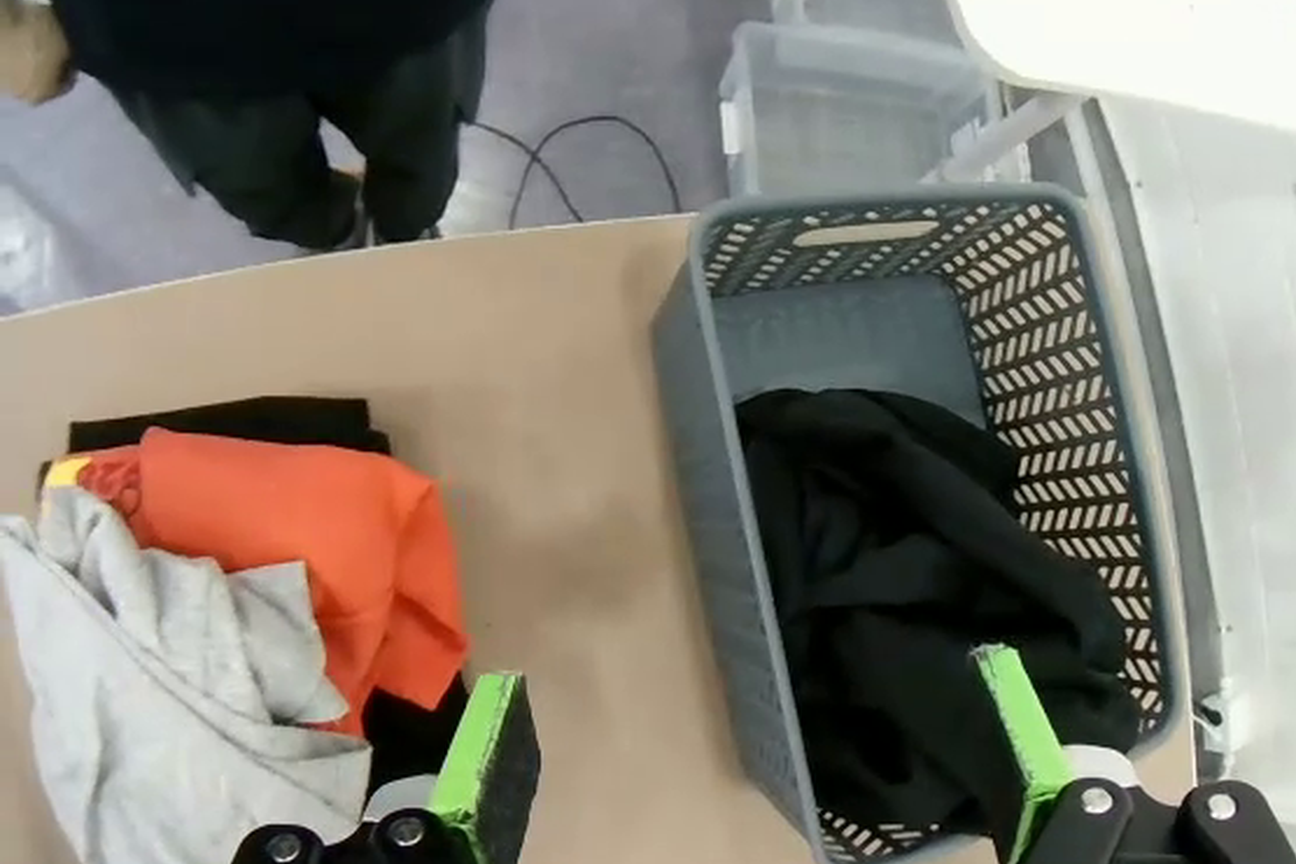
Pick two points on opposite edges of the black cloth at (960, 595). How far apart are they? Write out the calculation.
Physical span ≈ 13.0 cm
Edges: (781, 634), (1091, 568)
Apparent span = sqrt((1091 - 781)^2 + (634 - 568)^2) = 317 px
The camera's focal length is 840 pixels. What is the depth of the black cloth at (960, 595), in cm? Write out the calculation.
Depth = focal length * physical span / apparent span = 840 * 13.0 / 317 = 34.4 cm
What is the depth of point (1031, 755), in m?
0.104
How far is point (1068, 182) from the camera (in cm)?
174.8
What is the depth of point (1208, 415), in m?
1.587
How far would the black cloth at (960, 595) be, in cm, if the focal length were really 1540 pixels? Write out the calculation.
Depth = focal length * physical span / apparent span = 1540 * 13.0 / 317 = 63.2 cm
